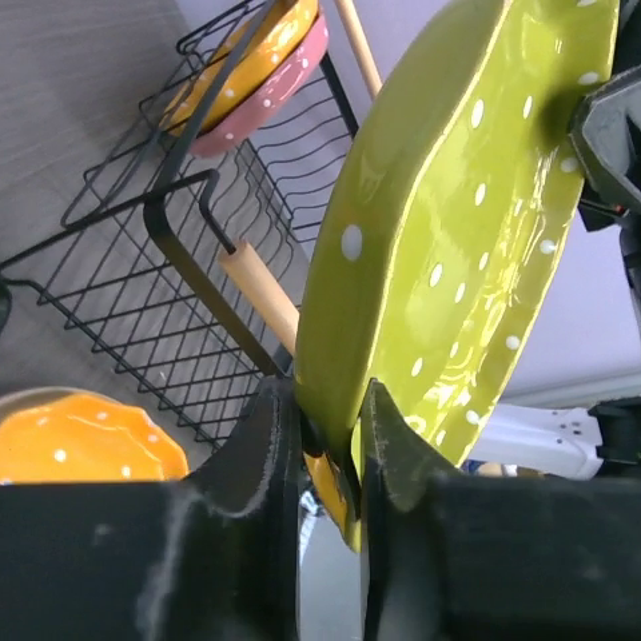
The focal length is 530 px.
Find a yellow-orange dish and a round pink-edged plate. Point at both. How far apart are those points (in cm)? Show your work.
Yellow-orange dish: pixel (289, 20), depth: about 41.6 cm
Round pink-edged plate: pixel (262, 106), depth: about 43.2 cm
Gap in the image plane: about 6.7 cm
Depth gap = 43.2 - 41.6 = 1.6 cm
Straight-line distance = sqrt(gap in the image plane^2 + depth gap^2) = sqrt(6.7^2 + 1.6^2) = 6.9 cm
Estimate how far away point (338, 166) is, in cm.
72.8
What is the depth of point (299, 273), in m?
0.738
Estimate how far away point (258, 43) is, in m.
0.409
